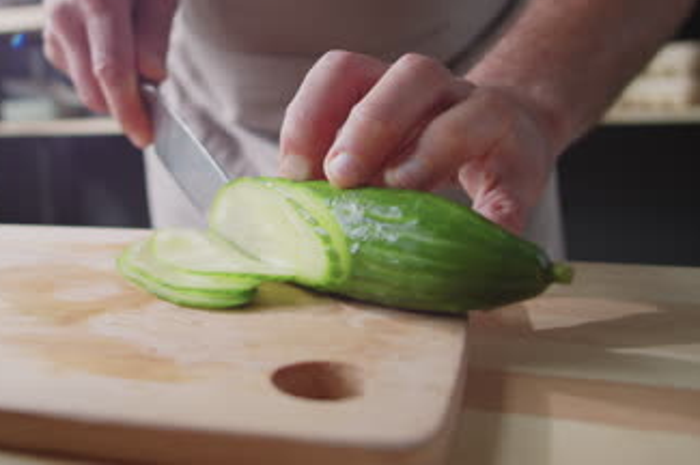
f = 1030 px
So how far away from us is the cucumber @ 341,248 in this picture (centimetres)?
36.9 cm
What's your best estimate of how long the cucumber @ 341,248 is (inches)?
6.2 in
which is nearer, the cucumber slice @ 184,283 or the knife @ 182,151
the cucumber slice
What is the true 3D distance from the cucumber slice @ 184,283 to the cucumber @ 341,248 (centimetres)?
5.9 cm
